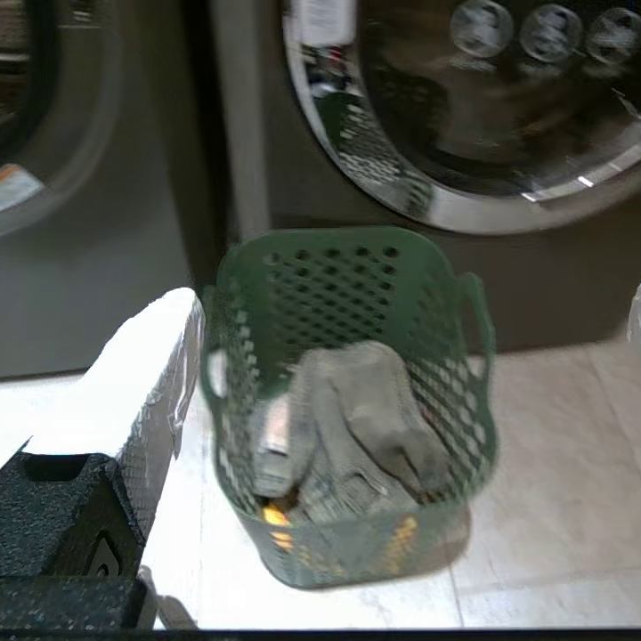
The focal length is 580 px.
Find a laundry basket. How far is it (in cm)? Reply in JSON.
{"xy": [322, 288], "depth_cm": 82.3}
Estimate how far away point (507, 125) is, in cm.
69.3
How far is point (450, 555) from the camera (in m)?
0.81
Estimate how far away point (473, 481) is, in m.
0.64
